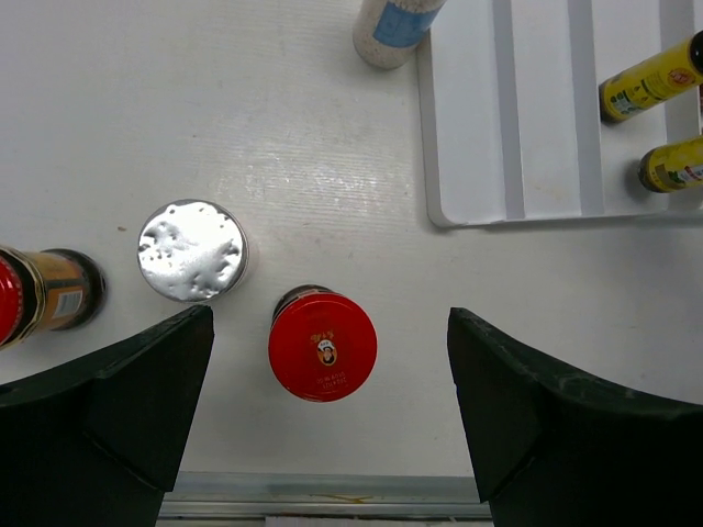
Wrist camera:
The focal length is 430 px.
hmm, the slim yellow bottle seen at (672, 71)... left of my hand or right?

right

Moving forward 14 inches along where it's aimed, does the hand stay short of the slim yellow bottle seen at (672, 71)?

no

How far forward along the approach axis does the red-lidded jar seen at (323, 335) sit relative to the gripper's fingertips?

5.0 centimetres

